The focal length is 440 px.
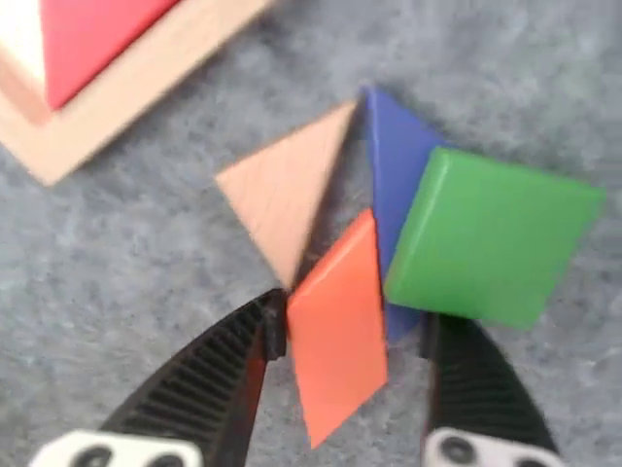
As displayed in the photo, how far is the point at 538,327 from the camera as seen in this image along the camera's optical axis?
4.75 inches

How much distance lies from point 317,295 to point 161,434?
1.86 inches

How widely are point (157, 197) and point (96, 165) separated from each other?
16mm

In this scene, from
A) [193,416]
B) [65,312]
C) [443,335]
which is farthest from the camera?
[65,312]

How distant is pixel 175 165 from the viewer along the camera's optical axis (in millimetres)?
105

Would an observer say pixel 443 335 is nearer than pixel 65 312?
Yes

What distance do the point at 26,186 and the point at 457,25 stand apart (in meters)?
0.105

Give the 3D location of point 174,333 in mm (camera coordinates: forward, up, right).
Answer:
(128, -30, -38)

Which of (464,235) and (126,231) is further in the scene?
(126,231)

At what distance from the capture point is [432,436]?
2.99 inches

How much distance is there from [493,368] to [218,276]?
70 mm

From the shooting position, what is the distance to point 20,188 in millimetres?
109

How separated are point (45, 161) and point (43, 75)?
1.8 cm

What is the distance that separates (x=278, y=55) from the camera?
9.3 centimetres

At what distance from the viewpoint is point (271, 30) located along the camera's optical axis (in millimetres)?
90

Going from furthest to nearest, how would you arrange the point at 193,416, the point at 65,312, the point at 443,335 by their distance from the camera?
the point at 65,312, the point at 443,335, the point at 193,416

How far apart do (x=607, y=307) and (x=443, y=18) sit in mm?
86

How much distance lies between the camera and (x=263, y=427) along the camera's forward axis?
0.476 ft

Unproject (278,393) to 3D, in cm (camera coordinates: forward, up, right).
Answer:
(13.8, -5.1, -0.9)

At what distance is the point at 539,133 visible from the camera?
0.097m

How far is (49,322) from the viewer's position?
0.129 meters

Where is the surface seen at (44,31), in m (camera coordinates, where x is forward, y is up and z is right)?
(0.083, 0.037, -0.049)

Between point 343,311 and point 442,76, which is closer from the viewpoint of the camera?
point 442,76
